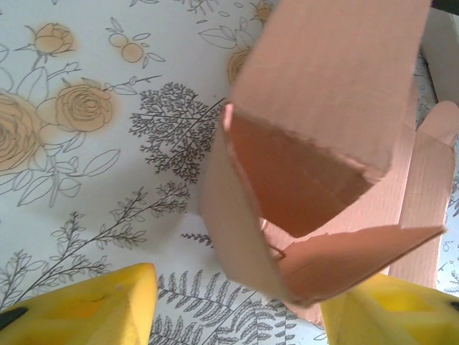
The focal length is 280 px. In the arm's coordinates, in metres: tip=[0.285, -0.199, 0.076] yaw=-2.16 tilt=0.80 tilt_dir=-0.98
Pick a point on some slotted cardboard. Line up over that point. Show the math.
Slotted cardboard: pixel (305, 143)
Spot straight below the gripper: (194, 267)
Gap right in the picture ~ -0.002 m
Gap up in the picture ~ 0.030 m
Picture right, in the arm's axes = (cos(yaw), sin(yaw)) = (cos(-2.16), sin(-2.16)) = (-0.556, -0.831)
Picture up, in the arm's axes = (-sin(yaw), cos(yaw)) = (0.831, -0.556)
Move = gap right * picture right + gap up * picture up = -0.002 * (-0.556, -0.831) + 0.030 * (0.831, -0.556) = (0.026, -0.015) m
Goal = tip + move = (0.285, -0.199) + (0.026, -0.015) = (0.311, -0.214) m
Distance to move = sqrt(0.026**2 + (-0.015)**2) = 0.030 m
Already lined up (within 0.02 m)? 0.030 >= 0.02, so no
